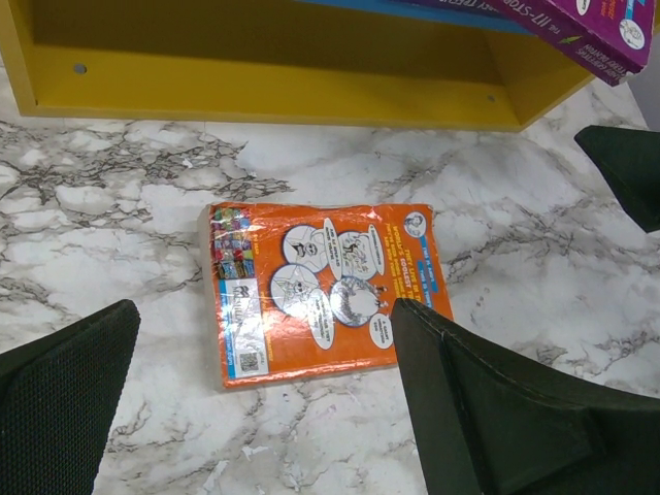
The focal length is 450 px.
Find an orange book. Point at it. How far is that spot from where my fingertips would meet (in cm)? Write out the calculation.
Where the fingertips would meet: pixel (263, 308), depth ≈ 14.9 cm
Orange book: pixel (309, 268), depth ≈ 33.8 cm
Forward = object depth − fingertip depth = 33.8 − 14.9 = 18.9 cm
Right of the fingertips ≈ 2.5 cm
Down from the fingertips ≈ -0.7 cm
Total distance = √(forward² + right² + down²) = √(18.9² + 2.5² + (-0.7)²) = 19.1 cm
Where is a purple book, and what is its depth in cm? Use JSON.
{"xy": [598, 30], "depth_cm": 29.0}
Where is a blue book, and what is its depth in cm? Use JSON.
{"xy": [480, 21], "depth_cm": 32.3}
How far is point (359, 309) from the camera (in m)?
0.341
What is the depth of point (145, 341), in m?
0.307
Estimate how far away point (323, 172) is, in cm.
40.6
